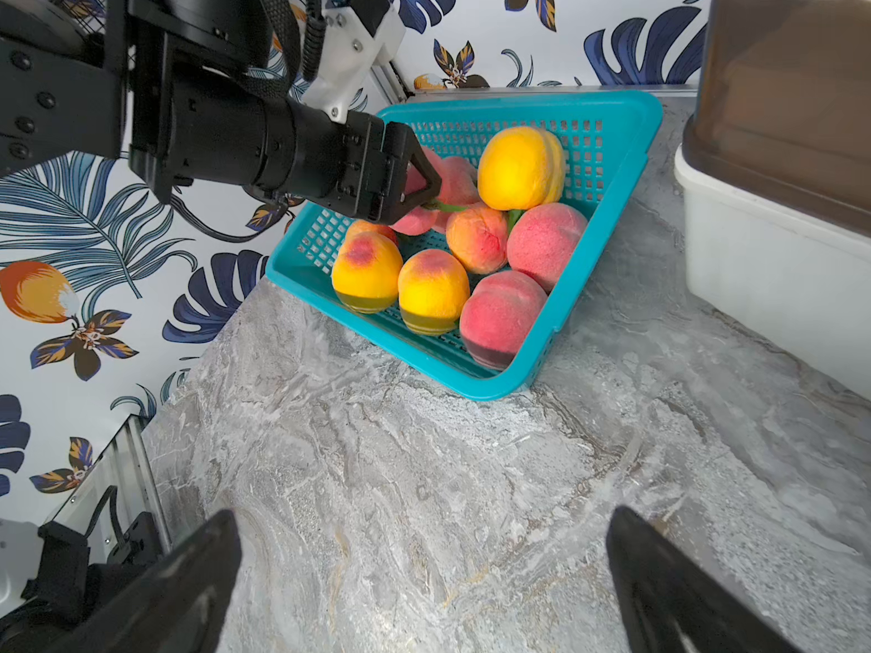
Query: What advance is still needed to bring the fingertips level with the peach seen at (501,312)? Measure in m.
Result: about 0.203 metres
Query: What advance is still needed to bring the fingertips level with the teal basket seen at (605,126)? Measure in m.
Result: about 0.292 metres
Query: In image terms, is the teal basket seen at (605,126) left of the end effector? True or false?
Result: false
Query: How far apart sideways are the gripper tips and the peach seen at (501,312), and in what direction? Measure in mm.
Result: right by 56 millimetres
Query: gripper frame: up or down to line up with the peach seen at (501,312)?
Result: down
